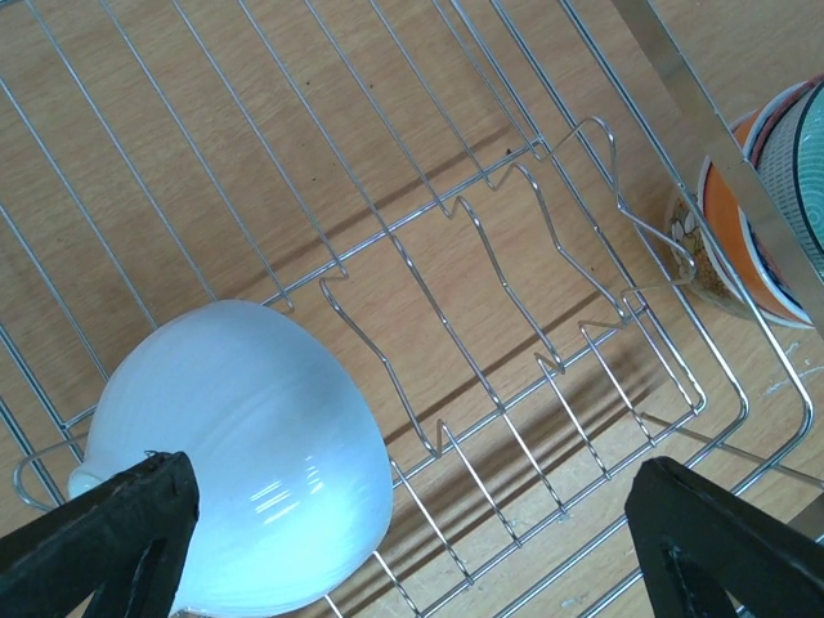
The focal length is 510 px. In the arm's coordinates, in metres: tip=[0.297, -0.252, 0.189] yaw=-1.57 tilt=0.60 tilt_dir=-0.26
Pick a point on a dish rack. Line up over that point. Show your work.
Dish rack: at (390, 586)
Where the gripper would land: (374, 433)
Error right in the image ≈ 0.021 m
Error up in the image ≈ -0.095 m
Image right, in the arm's axes = (cos(yaw), sin(yaw)) = (cos(-1.57), sin(-1.57)) = (0.001, -1.000)
Image up, in the arm's axes = (-sin(yaw), cos(yaw)) = (1.000, 0.001)
Move = error right · image right + error up · image up = 0.021 · (0.001, -1.000) + (-0.095) · (1.000, 0.001) = (-0.095, -0.021) m
Target = tip + move = (0.297, -0.252) + (-0.095, -0.021) = (0.202, -0.273) m
Distance to move = √((-0.095)² + (-0.021)²) = 0.097 m
Lined up already (within 0.02 m)? 0.097 ≥ 0.02, so no
